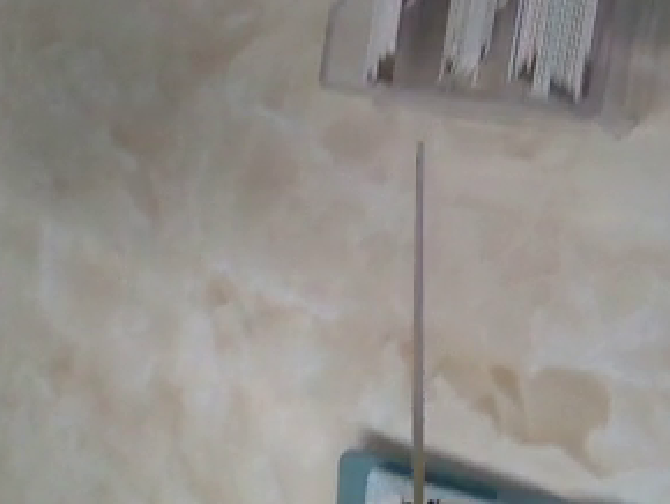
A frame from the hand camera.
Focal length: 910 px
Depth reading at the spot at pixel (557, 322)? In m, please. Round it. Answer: 0.27 m
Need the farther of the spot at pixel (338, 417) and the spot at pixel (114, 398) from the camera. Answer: the spot at pixel (114, 398)
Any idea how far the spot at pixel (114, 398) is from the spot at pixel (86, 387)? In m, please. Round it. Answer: 0.02 m
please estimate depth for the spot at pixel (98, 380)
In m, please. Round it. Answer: 0.42 m
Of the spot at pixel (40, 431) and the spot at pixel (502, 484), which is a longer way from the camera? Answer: the spot at pixel (40, 431)
